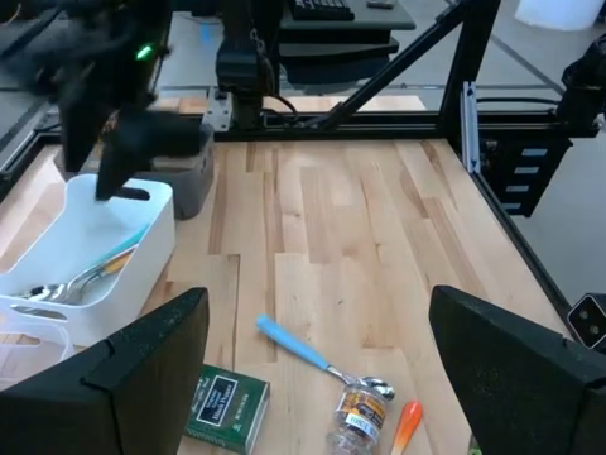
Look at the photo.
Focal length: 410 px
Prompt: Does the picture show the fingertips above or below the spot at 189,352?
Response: above

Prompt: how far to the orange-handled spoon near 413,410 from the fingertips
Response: 315 mm

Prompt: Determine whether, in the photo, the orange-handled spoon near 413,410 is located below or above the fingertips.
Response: below

